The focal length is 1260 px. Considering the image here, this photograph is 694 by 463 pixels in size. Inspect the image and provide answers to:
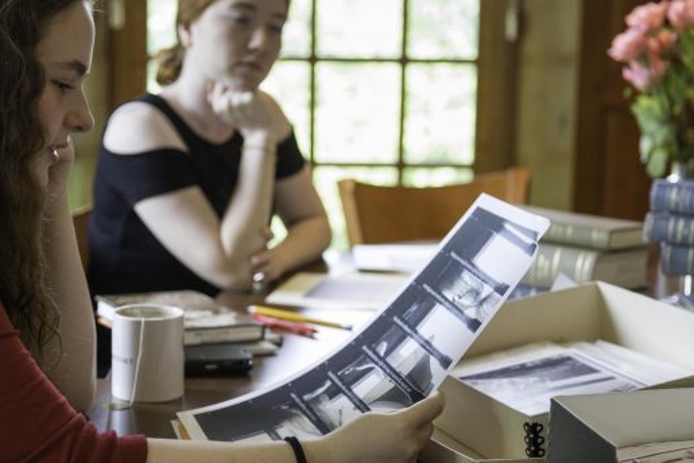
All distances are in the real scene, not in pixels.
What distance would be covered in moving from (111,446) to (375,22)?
3.33 m

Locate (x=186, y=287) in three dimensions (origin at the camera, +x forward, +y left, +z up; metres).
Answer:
(2.16, 0.28, -0.10)

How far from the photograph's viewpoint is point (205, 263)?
211 centimetres

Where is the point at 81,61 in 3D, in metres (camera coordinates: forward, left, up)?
(1.19, 0.25, 0.16)

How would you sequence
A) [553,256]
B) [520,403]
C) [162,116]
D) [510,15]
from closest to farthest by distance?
[520,403] → [553,256] → [162,116] → [510,15]

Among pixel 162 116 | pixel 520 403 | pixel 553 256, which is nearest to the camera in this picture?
pixel 520 403

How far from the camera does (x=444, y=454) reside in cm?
110

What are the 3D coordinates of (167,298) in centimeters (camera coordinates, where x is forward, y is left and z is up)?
(175, 25, -9)

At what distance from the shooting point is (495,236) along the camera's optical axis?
47.2 inches

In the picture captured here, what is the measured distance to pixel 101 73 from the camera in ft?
13.7

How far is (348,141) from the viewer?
14.1 ft

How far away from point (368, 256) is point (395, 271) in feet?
0.28

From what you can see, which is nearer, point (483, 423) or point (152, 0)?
point (483, 423)

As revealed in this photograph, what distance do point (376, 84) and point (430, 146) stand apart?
11.1 inches

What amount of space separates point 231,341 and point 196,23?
1.06m

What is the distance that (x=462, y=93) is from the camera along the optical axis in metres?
4.30

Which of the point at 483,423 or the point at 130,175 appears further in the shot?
the point at 130,175

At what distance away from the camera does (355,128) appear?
4.29 m

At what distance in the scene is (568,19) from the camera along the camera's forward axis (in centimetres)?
413

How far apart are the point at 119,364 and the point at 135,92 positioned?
3017mm

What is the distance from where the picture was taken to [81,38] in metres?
1.19

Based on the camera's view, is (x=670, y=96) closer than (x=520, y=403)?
No

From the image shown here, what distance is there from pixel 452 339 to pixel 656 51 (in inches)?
54.8
